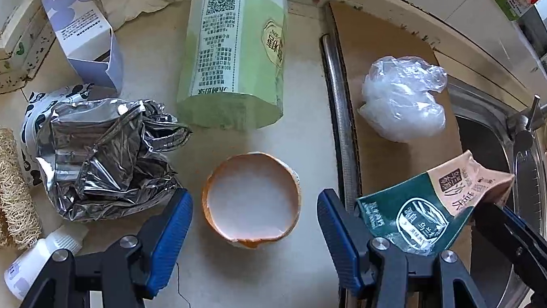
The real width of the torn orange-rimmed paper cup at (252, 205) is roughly 5.0cm.
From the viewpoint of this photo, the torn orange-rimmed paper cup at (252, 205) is 11.8cm away.
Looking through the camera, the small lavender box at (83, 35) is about 12.2cm away.
